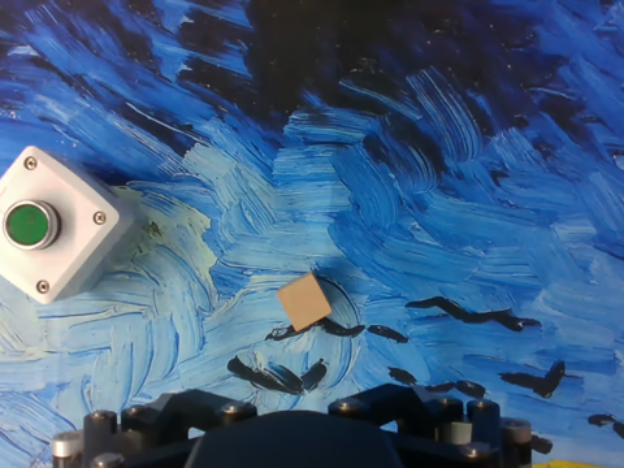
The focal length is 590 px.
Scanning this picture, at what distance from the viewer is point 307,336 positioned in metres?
0.421

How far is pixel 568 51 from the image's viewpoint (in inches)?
16.76

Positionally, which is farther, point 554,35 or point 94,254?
point 554,35

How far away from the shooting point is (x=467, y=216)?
0.424 metres

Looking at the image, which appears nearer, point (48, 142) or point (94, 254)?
point (94, 254)

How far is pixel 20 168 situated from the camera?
1.129 ft

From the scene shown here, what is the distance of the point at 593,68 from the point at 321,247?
234 mm

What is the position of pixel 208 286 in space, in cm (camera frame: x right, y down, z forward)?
(-7.3, 3.7, 41.6)

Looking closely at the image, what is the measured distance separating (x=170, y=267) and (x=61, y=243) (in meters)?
0.089

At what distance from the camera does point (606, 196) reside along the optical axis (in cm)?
42.8

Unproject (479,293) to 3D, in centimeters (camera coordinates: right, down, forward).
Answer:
(12.0, 4.2, 42.5)

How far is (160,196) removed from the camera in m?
0.417

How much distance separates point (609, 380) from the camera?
42.9 centimetres

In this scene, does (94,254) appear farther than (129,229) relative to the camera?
No

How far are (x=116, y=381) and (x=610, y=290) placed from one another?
359 mm

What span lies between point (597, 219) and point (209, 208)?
0.913 feet

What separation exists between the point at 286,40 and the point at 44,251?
0.217m

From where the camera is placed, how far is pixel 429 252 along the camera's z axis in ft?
1.389

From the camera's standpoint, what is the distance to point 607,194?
42.8cm

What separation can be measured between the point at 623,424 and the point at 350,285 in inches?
8.69

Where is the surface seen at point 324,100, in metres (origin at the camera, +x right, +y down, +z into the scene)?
(0.009, -0.096, 0.420)
